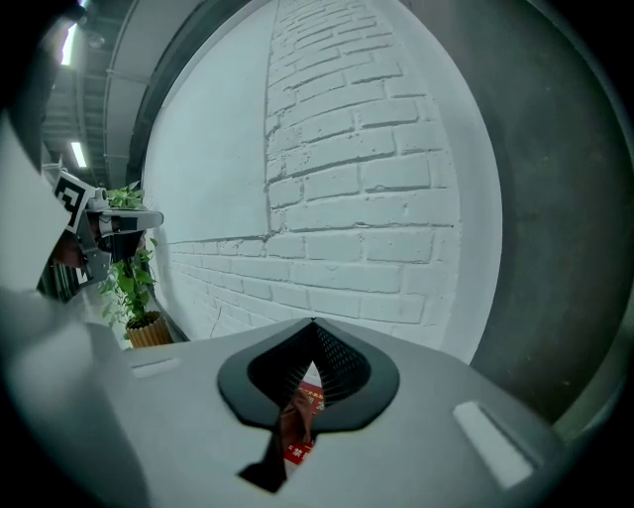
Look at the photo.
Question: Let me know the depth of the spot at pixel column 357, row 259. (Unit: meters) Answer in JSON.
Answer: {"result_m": 0.260}

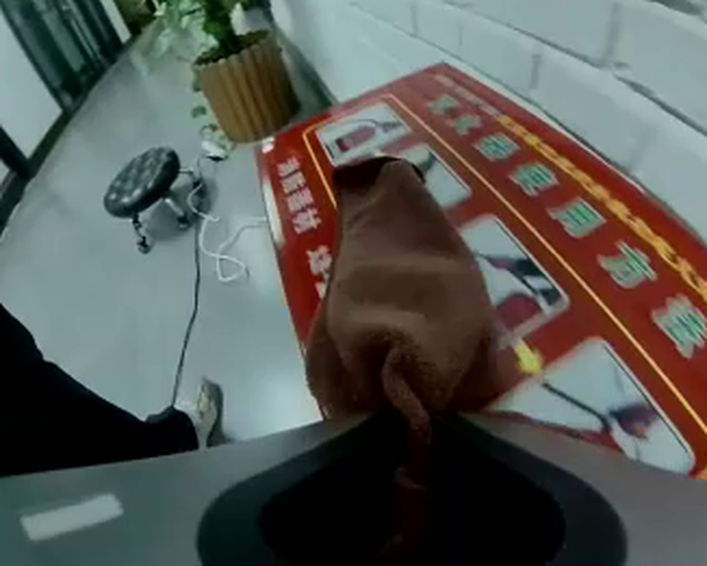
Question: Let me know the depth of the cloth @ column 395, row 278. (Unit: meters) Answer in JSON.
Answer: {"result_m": 0.117}

